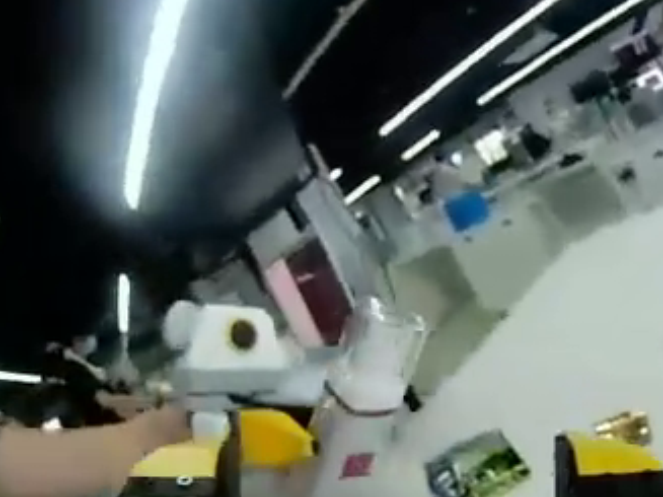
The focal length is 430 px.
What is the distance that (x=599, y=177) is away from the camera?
1.686 metres

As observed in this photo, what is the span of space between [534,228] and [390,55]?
100.74 inches

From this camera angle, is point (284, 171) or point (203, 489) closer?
point (203, 489)

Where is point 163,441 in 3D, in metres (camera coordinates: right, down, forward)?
(-0.136, 0.148, 0.294)

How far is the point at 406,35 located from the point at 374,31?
1.336 ft

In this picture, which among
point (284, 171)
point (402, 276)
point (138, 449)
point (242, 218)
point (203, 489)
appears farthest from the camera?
point (402, 276)

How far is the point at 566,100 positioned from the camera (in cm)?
456.9

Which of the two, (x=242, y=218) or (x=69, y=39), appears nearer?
(x=242, y=218)

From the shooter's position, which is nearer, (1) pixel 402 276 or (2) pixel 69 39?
(2) pixel 69 39

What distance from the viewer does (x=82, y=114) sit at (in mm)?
2434

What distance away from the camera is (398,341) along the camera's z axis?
0.168 meters

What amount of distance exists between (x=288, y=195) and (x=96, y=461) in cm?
46.9

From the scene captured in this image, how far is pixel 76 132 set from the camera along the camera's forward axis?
2539 mm

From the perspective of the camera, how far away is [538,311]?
831 mm

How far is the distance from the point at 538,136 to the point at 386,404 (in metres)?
5.632

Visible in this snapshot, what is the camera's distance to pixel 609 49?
3950 mm

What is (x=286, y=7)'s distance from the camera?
2.759 m

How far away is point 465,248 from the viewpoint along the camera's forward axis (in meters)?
2.966

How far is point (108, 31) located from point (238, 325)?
8.093ft

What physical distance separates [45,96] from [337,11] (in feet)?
7.196

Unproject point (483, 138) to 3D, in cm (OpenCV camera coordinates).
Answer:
(197.7, -146.5, 529.3)

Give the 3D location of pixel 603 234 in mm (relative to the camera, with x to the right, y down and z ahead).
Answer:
(748, -42, 1020)

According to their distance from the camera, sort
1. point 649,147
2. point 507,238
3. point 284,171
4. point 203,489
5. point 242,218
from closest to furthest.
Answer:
point 203,489
point 284,171
point 242,218
point 649,147
point 507,238
